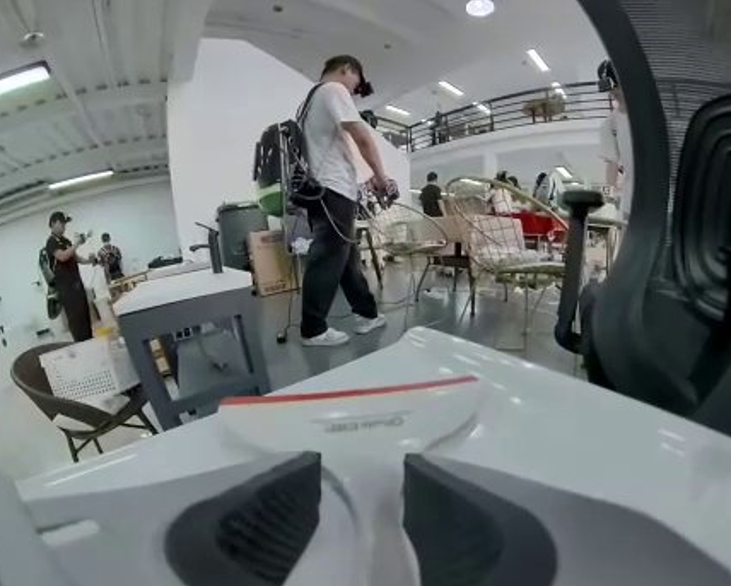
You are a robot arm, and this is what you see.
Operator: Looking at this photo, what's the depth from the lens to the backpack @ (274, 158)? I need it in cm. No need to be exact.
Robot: 105 centimeters.
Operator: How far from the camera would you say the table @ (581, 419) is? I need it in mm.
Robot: 121 millimeters.
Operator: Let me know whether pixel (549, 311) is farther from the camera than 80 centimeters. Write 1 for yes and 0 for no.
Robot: 1
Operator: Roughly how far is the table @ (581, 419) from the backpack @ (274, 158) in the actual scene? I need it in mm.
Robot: 1268 millimeters.
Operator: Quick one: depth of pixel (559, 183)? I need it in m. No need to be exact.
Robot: 2.07 meters.
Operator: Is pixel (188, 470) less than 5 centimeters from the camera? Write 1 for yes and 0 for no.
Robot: 0
